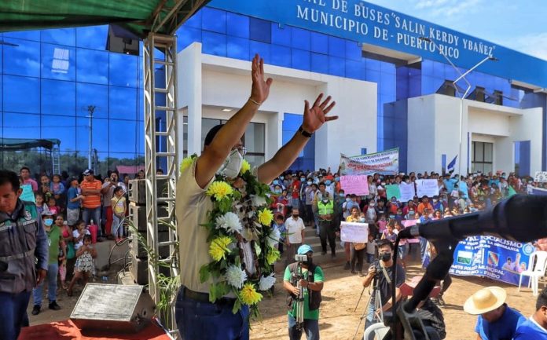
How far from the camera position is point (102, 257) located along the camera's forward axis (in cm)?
924

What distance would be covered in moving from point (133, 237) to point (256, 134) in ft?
36.5

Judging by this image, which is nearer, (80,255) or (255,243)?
(255,243)

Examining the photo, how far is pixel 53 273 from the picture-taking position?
7.39 meters

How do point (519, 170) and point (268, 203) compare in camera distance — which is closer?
point (268, 203)

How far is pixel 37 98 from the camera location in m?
18.8

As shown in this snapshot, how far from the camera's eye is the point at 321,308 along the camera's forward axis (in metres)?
7.91

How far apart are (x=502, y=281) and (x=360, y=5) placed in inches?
687

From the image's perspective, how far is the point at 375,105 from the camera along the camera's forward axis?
1762 centimetres

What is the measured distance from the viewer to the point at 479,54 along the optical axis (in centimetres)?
2770

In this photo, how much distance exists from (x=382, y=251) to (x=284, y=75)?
35.1 ft

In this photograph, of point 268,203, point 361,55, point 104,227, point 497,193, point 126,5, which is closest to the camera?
point 268,203

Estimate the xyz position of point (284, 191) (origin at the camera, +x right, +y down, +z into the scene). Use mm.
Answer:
(356, 688, 12523)

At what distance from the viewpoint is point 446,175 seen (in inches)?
662

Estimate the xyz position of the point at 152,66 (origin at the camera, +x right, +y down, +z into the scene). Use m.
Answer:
(-1.56, -1.34, 5.18)

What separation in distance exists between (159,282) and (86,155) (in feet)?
57.0

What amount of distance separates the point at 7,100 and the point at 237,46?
11.2m

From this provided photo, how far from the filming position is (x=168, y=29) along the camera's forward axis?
520 cm

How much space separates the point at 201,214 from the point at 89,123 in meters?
20.2

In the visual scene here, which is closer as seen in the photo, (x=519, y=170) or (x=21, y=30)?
(x=21, y=30)

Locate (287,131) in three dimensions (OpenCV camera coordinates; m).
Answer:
(0.57, -1.59, 16.52)

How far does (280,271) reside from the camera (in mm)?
10547

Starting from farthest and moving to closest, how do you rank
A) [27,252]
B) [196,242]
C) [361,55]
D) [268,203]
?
[361,55]
[27,252]
[268,203]
[196,242]
